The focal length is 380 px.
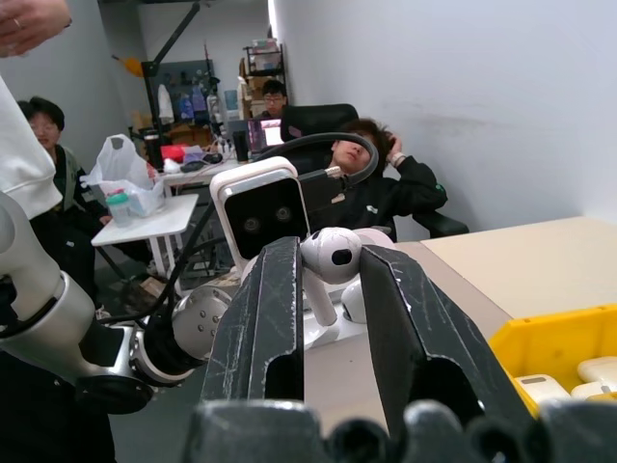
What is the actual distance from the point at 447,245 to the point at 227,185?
0.645 meters

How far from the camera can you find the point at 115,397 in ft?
1.003

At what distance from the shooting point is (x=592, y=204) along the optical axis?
78.2cm

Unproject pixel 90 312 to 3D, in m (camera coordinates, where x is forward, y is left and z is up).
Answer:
(0.287, 0.162, -0.062)

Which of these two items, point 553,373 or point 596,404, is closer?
point 596,404

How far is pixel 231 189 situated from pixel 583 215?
0.888 m

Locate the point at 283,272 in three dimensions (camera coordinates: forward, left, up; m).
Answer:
(0.075, 0.004, -0.008)

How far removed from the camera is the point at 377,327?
8.2 centimetres

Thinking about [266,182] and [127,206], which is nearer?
[266,182]

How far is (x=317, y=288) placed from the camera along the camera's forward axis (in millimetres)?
127

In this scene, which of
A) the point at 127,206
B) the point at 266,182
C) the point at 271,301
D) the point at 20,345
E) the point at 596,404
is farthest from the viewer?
the point at 127,206

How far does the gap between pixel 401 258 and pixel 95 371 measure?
0.982ft

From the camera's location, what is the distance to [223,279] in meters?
0.290

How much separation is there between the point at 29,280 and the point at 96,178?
1.451 m

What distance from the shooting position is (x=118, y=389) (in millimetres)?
302

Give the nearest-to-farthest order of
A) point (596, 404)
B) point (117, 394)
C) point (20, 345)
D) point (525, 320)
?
1. point (596, 404)
2. point (20, 345)
3. point (117, 394)
4. point (525, 320)

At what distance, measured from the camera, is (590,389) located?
340 mm

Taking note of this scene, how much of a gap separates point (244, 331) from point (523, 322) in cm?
39.2

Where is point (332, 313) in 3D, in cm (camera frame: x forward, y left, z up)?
(14.0, -1.0, -3.0)

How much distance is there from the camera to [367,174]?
0.756 feet

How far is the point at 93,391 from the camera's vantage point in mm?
295

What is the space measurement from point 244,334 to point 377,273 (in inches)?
1.36

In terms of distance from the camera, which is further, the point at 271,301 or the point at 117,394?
the point at 117,394
